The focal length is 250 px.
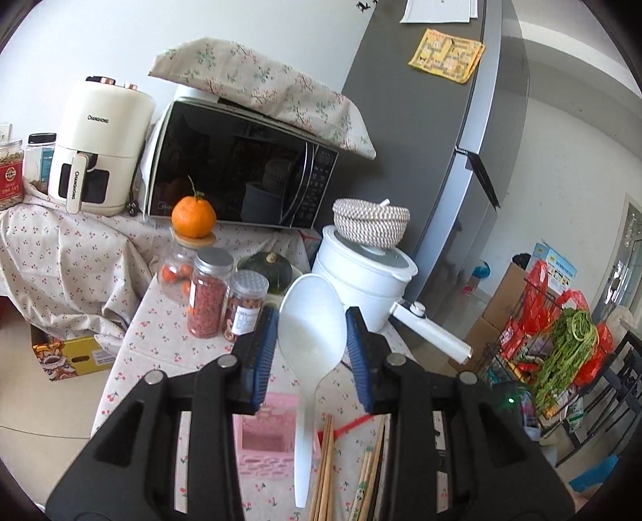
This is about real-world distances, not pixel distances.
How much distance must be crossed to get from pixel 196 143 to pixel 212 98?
9.4 centimetres

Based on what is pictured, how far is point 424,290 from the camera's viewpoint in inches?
25.94

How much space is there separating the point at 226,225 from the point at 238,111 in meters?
0.28

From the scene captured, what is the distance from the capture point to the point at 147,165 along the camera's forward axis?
41.7 cm

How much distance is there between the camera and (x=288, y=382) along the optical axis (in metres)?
0.35

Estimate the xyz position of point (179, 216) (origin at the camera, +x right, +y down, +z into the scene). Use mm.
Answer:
(-222, -60, 376)

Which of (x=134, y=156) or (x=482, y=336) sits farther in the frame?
(x=482, y=336)

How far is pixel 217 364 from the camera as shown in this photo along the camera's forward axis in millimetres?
73

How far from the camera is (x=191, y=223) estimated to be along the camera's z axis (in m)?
0.38

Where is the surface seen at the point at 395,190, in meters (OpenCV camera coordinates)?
(0.257, -0.185, 0.703)

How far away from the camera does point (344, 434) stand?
28.4 cm

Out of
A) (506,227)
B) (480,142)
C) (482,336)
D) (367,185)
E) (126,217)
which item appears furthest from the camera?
(506,227)

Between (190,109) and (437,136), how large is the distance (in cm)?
63.4

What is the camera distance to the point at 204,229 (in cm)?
40.1

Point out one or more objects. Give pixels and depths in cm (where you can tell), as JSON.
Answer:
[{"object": "woven basket", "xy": [371, 220], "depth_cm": 48.8}, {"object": "air fryer", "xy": [100, 140]}, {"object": "white plastic rice spoon", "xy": [311, 332]}, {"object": "microwave", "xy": [240, 172], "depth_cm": 50.9}]

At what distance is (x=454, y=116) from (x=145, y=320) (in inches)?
34.51

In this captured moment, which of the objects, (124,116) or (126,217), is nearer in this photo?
(124,116)

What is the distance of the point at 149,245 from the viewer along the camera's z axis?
0.47m
